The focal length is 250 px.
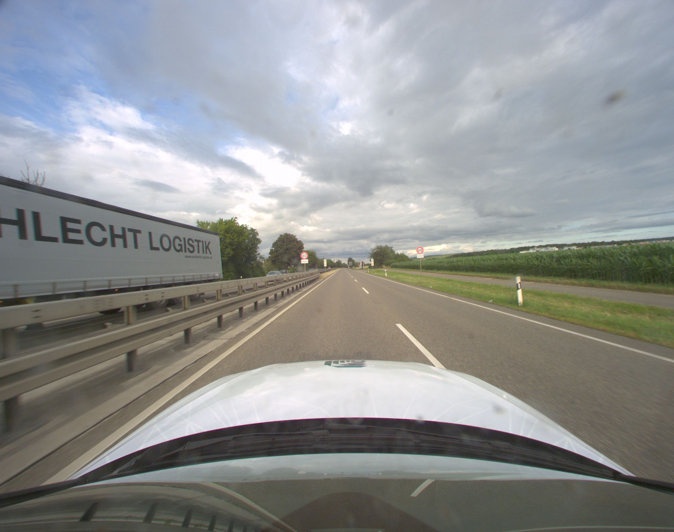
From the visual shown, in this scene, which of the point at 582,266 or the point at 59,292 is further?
the point at 582,266

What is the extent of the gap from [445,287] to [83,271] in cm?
1711

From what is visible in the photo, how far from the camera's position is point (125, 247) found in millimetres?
9227

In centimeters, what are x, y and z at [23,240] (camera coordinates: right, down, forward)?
(-792, -60, 627)

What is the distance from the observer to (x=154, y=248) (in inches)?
416

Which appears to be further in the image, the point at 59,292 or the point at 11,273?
the point at 59,292

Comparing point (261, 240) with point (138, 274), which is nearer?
point (138, 274)

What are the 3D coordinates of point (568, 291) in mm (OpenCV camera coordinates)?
(11599, 1368, 12911)

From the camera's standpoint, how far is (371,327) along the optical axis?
6.29 metres

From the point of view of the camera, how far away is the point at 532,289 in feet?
45.3

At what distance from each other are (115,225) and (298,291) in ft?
31.8

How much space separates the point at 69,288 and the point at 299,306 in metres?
6.74

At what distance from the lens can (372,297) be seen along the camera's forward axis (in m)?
12.2

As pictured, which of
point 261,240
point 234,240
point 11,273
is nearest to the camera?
point 11,273

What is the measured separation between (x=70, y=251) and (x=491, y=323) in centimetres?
1191

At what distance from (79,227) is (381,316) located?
9.52 metres

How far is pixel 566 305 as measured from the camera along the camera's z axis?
370 inches

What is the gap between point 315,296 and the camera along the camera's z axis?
42.7 feet

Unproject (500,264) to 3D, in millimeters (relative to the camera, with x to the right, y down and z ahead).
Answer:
(14854, -9, 23587)

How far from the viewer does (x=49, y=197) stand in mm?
6967

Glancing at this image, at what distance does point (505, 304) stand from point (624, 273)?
32.1ft

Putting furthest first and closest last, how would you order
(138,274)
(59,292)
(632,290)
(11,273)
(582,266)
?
(582,266) → (632,290) → (138,274) → (59,292) → (11,273)

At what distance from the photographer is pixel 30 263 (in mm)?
6295
